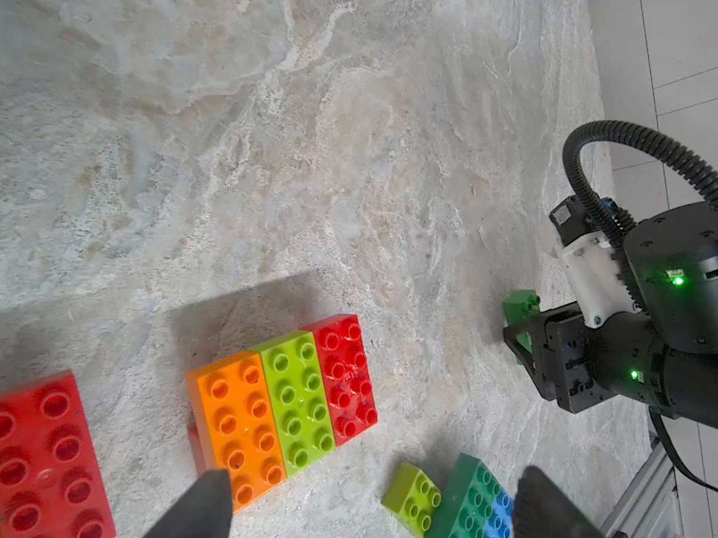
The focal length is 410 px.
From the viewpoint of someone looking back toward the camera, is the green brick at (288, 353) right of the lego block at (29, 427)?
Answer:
no
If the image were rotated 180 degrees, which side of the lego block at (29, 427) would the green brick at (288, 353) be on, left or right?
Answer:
left
